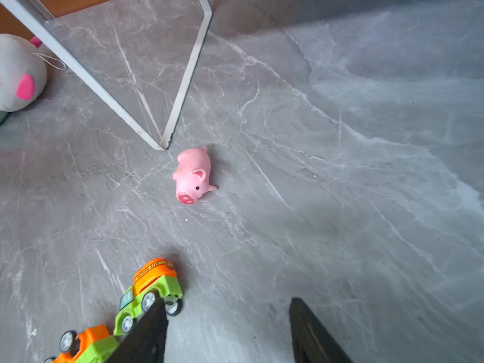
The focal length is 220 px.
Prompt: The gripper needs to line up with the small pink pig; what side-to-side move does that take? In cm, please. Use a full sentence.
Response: I need to move sideways to line up with the small pink pig, and the move is 3.2 centimetres left.

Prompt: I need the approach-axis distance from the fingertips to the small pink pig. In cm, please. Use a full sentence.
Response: Projected onto the approach axis, the distance from the fingertips to the small pink pig comes to 9.8 centimetres.

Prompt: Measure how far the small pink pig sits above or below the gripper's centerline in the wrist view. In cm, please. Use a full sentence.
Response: The gripper's vertical error to the small pink pig, expressed in its own frame, is 1.8 centimetres up.

